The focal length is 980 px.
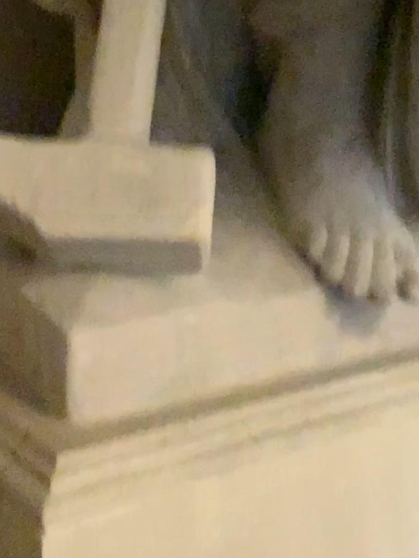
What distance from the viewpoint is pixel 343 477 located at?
143cm

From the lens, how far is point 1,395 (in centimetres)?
140

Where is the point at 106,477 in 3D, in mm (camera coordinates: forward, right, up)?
(1210, -124, -237)

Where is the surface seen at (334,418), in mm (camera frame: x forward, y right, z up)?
(1407, 175, -193)

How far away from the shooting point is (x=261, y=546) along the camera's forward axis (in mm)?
1362

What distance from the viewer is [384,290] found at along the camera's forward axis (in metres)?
1.43

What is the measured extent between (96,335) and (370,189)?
507 mm

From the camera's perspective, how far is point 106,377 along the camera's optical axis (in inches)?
50.3

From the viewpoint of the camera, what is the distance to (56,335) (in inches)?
50.0

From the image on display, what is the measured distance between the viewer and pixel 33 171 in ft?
4.15

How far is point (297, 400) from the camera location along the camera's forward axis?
54.7 inches

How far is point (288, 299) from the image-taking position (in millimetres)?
1430

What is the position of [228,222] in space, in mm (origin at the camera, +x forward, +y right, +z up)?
(1519, 31, 88)

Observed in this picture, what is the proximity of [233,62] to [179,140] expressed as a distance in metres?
0.19
